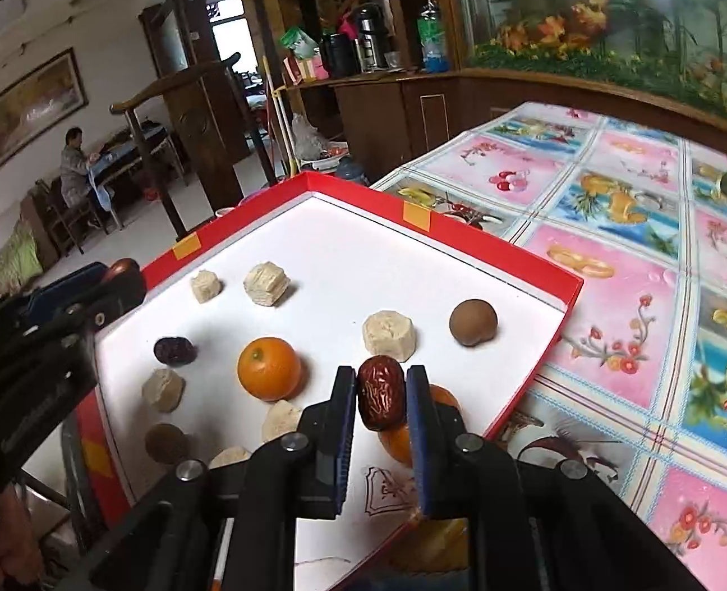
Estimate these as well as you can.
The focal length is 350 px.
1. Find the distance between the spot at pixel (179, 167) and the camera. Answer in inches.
126.6 in
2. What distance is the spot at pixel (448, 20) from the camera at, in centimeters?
102.3 cm
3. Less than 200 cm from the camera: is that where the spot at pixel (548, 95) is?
yes
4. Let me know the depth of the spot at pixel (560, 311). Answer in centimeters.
17.9 cm
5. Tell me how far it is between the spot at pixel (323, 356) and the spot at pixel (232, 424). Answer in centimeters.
6.3 cm
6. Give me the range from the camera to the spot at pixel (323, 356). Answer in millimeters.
189 mm
